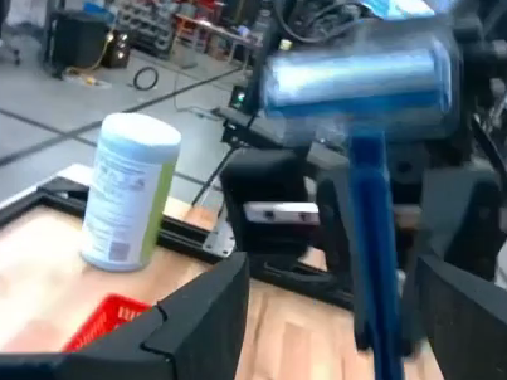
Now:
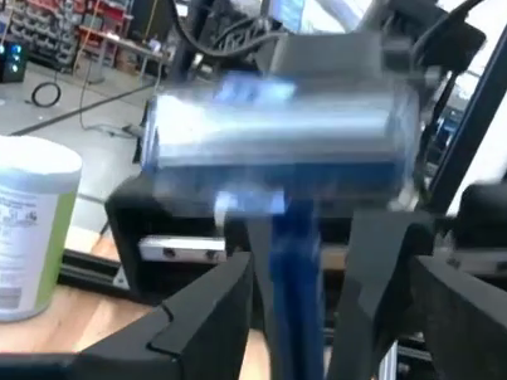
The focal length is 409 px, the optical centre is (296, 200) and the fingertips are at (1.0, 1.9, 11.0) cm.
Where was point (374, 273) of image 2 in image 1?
[443, 224]
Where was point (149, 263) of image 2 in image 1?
[252, 224]
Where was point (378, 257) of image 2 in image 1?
[446, 211]
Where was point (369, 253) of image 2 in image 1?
[438, 209]
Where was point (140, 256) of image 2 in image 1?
[245, 218]
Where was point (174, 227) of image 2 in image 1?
[273, 193]
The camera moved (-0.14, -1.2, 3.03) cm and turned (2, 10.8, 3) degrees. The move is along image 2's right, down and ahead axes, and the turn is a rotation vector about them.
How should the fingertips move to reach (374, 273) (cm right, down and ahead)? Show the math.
In image 1: (443, 224)
Lens distortion: small
With the camera's turn undone = (443, 224) rotated by (-2, -10.8, -3) degrees = (362, 231)
Disparity in y = 231 - 273 = -42 px
Pixels from centre = 231 - 200 = 31 px
Depth = (focal length * move down - pixels from centre * move ahead) / disparity = (409 * (-1.2) - 31 * 3.03) / (-42) = (-490.8 - 93.93) / (-42) = -584.73 / (-42) = 13.9 cm
Right of the camera = (x - centre x) * depth / focal length = (374 - 296) * 13.9 / 409 = 2.7 cm
Down from the camera = (y - centre y) * depth / focal length = (273 - 200) * 13.9 / 409 = 2.5 cm
From the fingertips = (right, down, depth) - fingertips = (2.7, 2.5, 13.9) - (1.0, 1.9, 11.0) = (1.7, 0.6, 2.9) cm
Would closing now pinch that exact spot? no
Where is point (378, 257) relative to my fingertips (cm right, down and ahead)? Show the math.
In image 1: (446, 211)
Lens distortion: small
With the camera's turn undone = (446, 211) rotated by (-2, -10.8, -3) degrees = (364, 219)
Disparity in y = 219 - 257 = -38 px
Pixels from centre = 219 - 200 = 19 px
Depth = (focal length * move down - pixels from centre * move ahead) / disparity = (409 * (-1.2) - 19 * 3.03) / (-38) = (-490.8 - 57.57) / (-38) = -548.37 / (-38) = 14.4 cm
Right of the camera = (x - centre x) * depth / focal length = (378 - 296) * 14.4 / 409 = 2.9 cm
Down from the camera = (y - centre y) * depth / focal length = (257 - 200) * 14.4 / 409 = 2.0 cm
From the fingertips = (right, down, depth) - fingertips = (2.9, 2.0, 14.4) - (1.0, 1.9, 11.0) = (1.9, 0.1, 3.4) cm
Would closing now pinch that exact spot? no
